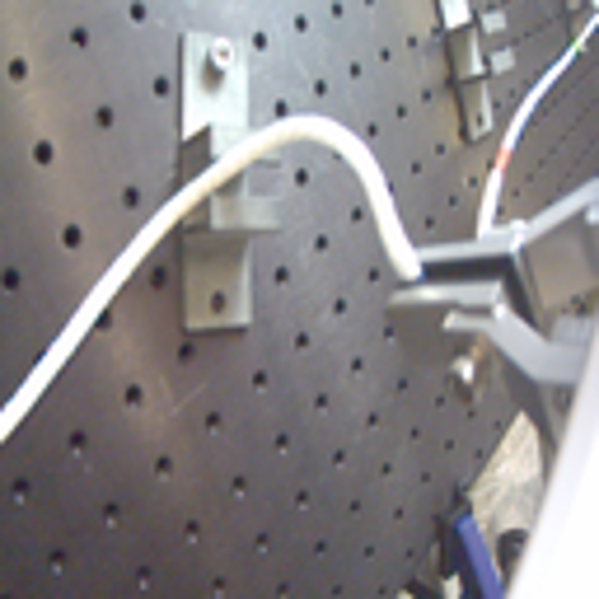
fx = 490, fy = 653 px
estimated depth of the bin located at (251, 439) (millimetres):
not in the image
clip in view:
yes
